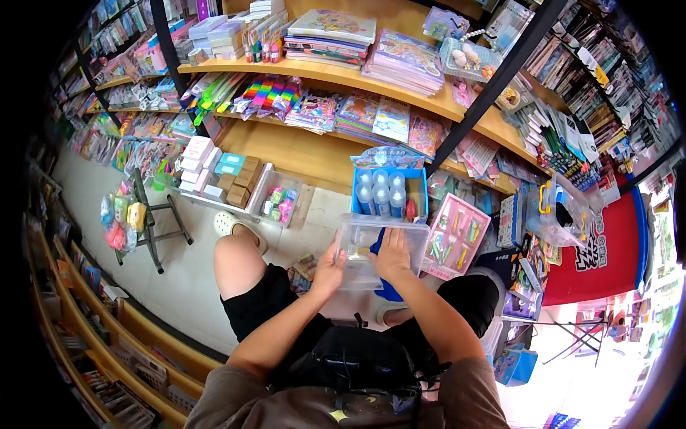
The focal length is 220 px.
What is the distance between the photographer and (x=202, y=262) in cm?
77.2

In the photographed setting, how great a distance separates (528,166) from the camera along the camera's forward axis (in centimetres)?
73.4

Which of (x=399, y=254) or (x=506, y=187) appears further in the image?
(x=506, y=187)

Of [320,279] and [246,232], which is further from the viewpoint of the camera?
[246,232]

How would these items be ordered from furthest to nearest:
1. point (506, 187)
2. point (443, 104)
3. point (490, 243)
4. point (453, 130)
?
point (490, 243), point (506, 187), point (453, 130), point (443, 104)

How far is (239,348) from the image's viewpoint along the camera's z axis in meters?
0.305

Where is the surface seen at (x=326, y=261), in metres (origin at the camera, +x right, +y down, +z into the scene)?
(-0.058, 0.089, 0.415)

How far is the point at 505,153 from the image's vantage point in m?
0.756

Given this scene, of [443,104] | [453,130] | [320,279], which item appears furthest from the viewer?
[453,130]

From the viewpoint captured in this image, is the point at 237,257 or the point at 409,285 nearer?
the point at 237,257

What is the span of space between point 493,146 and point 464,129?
35.1 cm

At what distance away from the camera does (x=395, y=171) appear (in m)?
0.689

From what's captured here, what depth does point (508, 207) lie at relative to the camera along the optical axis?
2.298ft

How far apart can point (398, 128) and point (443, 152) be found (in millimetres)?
157

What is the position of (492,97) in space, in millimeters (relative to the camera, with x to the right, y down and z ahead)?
(318, -275, 389)

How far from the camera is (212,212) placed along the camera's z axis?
83.4cm

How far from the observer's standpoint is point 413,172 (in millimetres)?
706

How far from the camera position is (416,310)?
36.9 cm

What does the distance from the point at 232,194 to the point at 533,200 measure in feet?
3.657

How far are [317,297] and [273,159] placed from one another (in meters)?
0.711

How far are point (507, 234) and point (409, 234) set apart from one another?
1.260 feet

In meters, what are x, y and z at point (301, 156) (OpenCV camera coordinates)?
(-0.239, -0.255, 0.911)

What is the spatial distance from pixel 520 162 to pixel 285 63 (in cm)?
95.9
